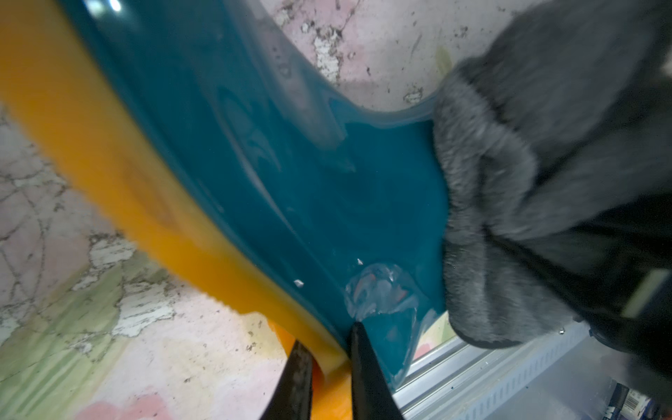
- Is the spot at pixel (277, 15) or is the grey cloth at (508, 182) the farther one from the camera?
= spot at pixel (277, 15)
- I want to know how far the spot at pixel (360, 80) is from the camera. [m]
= 0.135
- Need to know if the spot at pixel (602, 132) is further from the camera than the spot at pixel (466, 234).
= Nope
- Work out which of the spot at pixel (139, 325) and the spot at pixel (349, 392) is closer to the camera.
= spot at pixel (349, 392)
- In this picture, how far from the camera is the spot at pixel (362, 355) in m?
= 0.072
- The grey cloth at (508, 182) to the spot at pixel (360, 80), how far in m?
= 0.090
